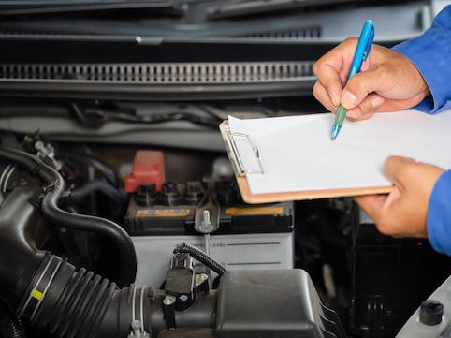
Measure longest side of the car battery. Give it in cm. Number only.
20.3
Looking at this photo, is the clipboard seen at (401, 140) or the car battery farther from where the picture was taken?
car battery
How far into the scene is the metal clip of clipboard seen at (238, 156), counting from the camera? Give it in cm. Number only.
111.8
